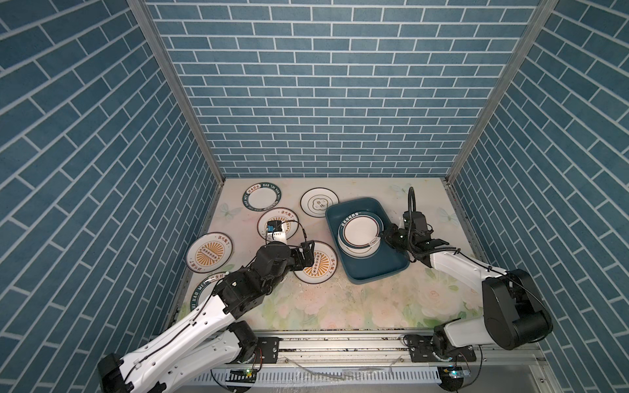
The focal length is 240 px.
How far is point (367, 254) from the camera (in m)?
0.941
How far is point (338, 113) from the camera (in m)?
1.004
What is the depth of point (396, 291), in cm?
87.7
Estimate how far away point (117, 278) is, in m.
0.653
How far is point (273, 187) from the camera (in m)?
1.203
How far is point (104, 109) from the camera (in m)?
0.620
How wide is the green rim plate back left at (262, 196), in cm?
18.1
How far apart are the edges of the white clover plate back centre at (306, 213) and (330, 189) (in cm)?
16.8
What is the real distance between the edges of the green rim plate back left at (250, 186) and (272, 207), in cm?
17.3
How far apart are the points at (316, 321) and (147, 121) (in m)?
0.857
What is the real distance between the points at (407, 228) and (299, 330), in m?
0.498
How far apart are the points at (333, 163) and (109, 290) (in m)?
0.937
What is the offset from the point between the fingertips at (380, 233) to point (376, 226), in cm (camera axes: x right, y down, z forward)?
-0.7, -2.3, 4.1
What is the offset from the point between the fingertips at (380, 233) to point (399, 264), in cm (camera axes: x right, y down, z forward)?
7.8, 12.0, 0.9
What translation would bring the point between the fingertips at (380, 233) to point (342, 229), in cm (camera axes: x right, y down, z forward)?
-13.8, -0.6, 7.7
